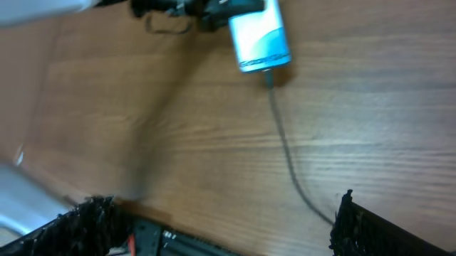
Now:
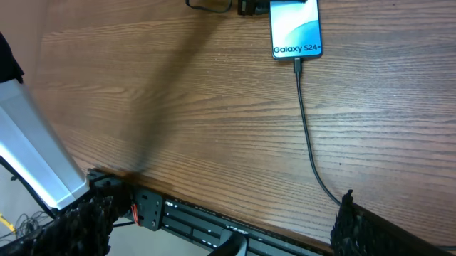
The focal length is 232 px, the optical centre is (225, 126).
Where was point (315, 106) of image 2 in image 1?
[311, 137]
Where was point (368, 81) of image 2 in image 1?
[360, 114]
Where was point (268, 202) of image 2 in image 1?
[268, 233]
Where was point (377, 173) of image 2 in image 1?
[374, 204]
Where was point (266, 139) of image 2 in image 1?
[264, 169]
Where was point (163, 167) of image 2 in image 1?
[162, 196]
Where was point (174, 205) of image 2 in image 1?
[172, 237]
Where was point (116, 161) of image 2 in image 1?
[115, 190]
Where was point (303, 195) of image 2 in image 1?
[302, 227]
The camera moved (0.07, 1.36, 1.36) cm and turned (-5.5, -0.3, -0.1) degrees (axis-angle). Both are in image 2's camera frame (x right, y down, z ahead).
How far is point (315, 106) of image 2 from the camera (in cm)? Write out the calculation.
In image 1: (311, 137)
Lens distortion: small
With the camera's turn undone = (311, 137) rotated by (5.5, 0.3, 0.1) degrees = (312, 115)
Disparity in y = 115 - 106 = 9 px, too small to triangulate
Depth by eye ≈ 34.8 cm
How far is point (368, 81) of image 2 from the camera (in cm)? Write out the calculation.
In image 1: (360, 114)
Lens distortion: small
With the camera's turn undone = (360, 114) rotated by (5.5, 0.3, 0.1) degrees = (363, 92)
Disparity in y = 92 - 81 = 11 px
Pixels from centre = 92 - 126 = -34 px
Depth = (focal length × move down - pixels from centre × move ahead) / disparity = (232 × 1.36 - (-34) × 1.36) / 11 = (315.52 - (-46.24)) / 11 = 361.76 / 11 = 32.9 cm
